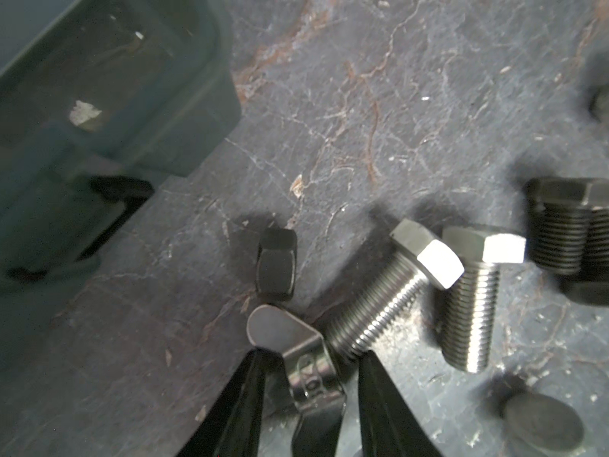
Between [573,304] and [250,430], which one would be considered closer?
[250,430]

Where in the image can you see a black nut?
(275,264)

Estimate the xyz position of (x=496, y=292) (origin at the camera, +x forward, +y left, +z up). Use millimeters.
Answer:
(89, -68, -21)

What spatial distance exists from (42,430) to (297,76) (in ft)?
0.496

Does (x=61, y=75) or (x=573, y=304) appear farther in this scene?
(x=573, y=304)

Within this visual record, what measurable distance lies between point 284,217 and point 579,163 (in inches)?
5.06

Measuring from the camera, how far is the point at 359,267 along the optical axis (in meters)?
0.101

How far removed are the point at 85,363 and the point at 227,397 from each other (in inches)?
2.38

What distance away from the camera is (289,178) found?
0.319 ft

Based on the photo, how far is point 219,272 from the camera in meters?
0.097

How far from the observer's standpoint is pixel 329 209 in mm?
99

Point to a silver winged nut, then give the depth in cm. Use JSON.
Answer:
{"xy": [314, 380], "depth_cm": 8.7}

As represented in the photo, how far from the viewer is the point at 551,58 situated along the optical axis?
0.340 feet

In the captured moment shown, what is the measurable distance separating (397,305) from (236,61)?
0.100 m

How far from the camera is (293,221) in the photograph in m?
0.098

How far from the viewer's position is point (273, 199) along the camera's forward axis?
0.097 meters

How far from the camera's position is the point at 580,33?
10.4 cm

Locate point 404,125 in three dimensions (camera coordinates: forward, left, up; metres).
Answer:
(0.100, -0.040, 0.038)
